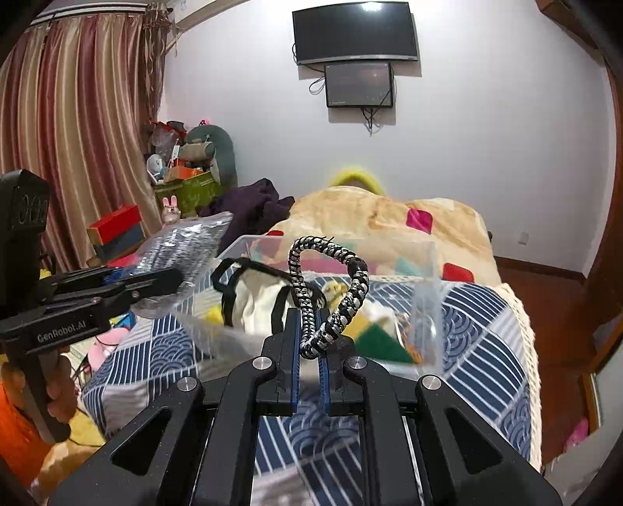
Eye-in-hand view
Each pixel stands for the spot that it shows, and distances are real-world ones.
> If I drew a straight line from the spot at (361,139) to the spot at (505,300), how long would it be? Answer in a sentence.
The spot at (361,139) and the spot at (505,300) sit about 1352 millimetres from each other.
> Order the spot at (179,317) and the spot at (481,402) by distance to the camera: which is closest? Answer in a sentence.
From the camera's viewpoint, the closer of the spot at (179,317) and the spot at (481,402) is the spot at (481,402).
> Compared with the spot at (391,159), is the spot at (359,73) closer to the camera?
yes
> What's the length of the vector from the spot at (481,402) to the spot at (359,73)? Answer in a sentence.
Measured in 3D, the distance from the spot at (481,402) to the spot at (359,73) is 1487 millimetres.
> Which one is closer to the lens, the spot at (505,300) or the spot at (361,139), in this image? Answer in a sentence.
Of the spot at (505,300) and the spot at (361,139), nearest the camera position is the spot at (505,300).
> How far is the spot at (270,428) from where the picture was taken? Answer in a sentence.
The camera is separated from the spot at (270,428) by 170 millimetres.
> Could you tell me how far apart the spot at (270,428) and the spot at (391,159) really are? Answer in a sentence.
As the crow flies, the spot at (270,428) to the spot at (391,159) is 1489 millimetres.
